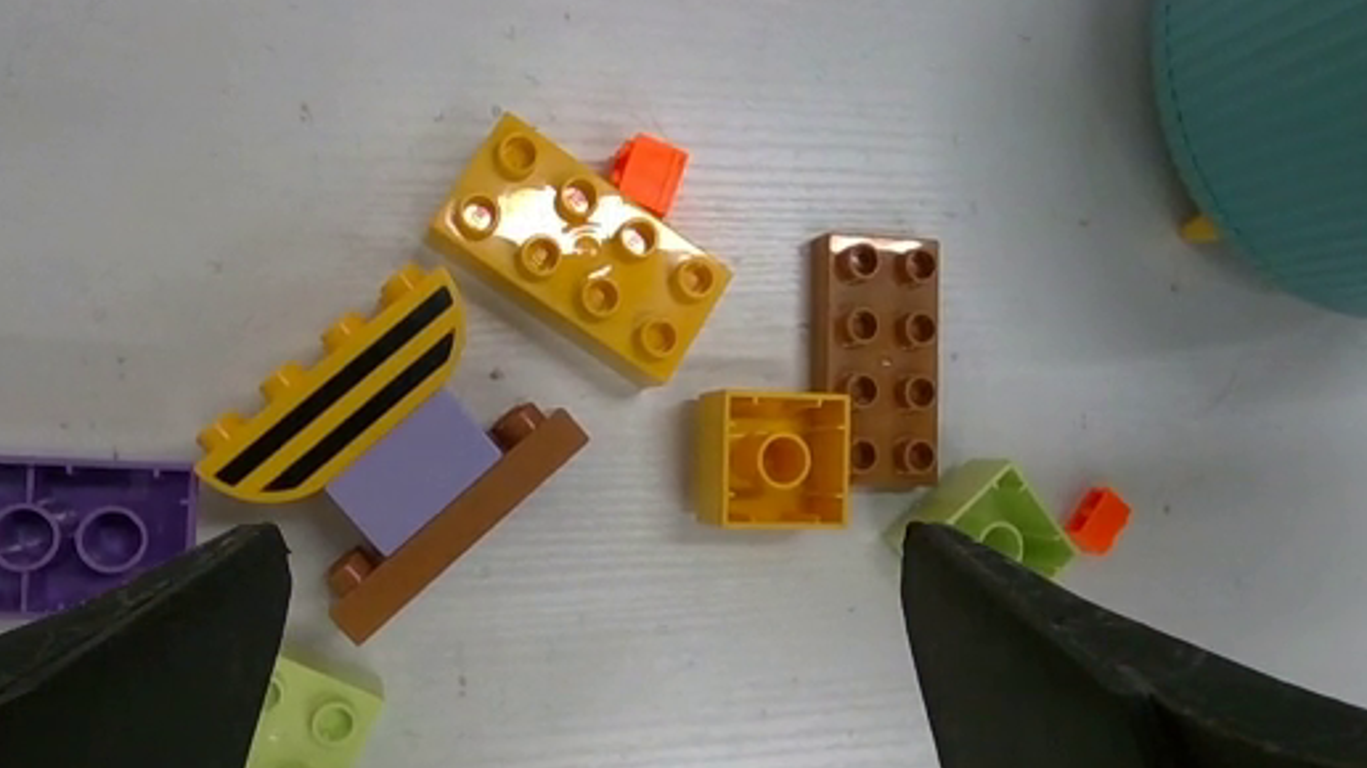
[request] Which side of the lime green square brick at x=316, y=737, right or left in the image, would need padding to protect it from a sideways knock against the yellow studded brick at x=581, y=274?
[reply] right
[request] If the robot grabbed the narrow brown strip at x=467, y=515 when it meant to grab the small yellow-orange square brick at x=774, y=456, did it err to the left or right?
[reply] left
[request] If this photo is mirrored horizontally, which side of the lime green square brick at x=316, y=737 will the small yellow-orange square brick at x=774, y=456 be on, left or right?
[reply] left
